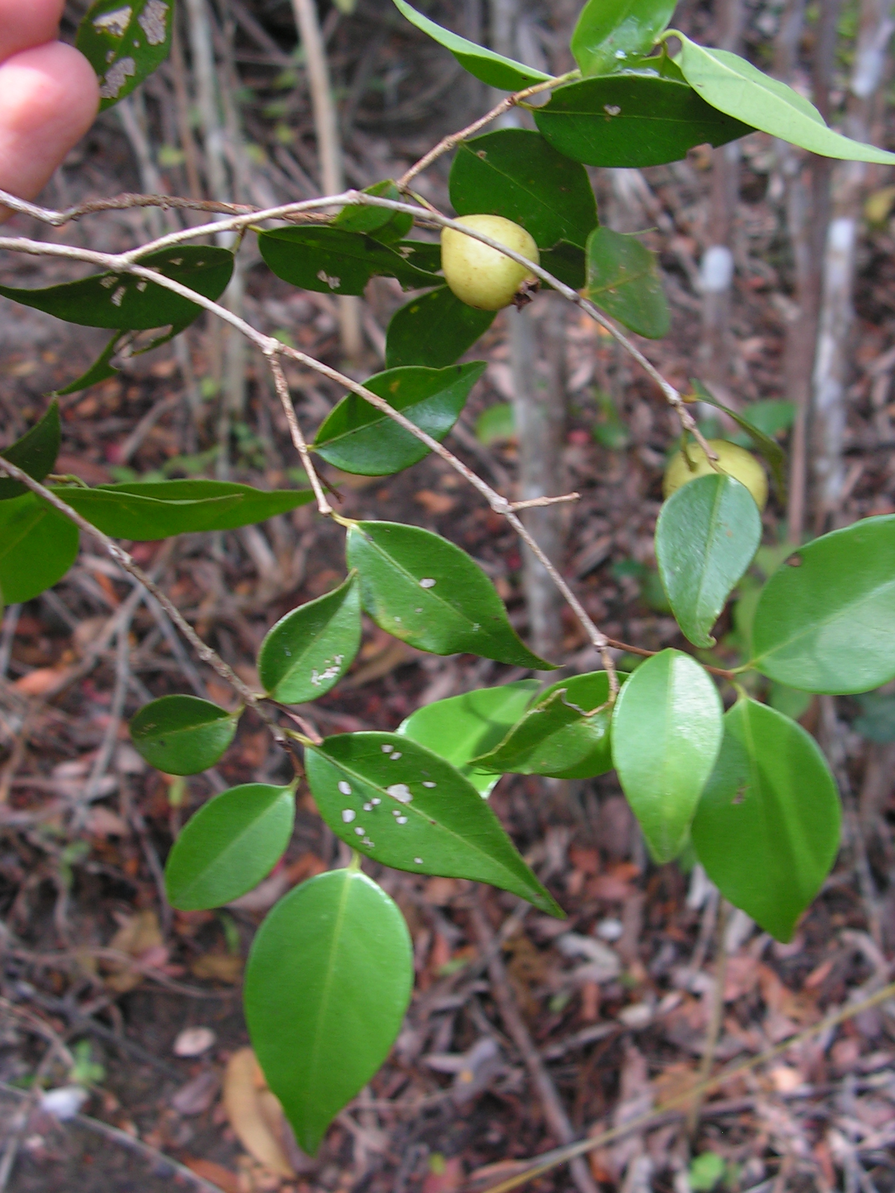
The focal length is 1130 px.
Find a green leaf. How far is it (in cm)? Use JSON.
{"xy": [326, 994], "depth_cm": 19.2}
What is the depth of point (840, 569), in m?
0.20
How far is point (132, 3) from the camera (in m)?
0.23
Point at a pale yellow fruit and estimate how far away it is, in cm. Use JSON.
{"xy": [725, 464], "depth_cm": 21.8}
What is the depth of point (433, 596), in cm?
19.7
